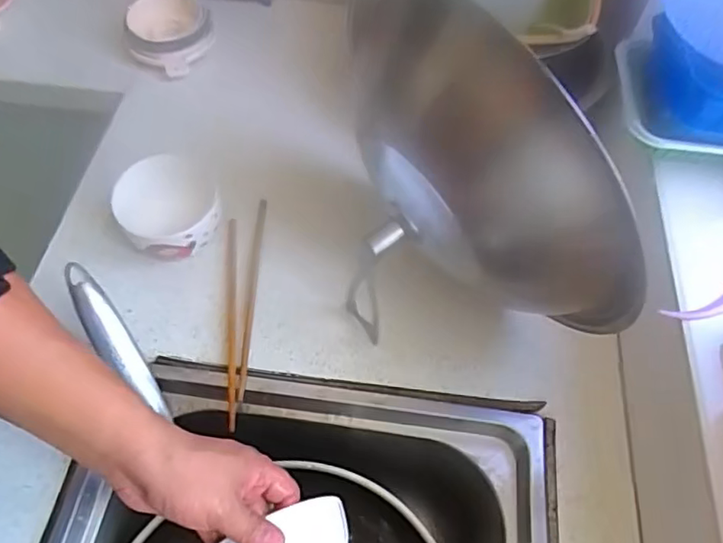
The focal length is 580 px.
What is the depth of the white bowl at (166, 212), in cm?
59.8
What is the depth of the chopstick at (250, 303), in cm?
58.4
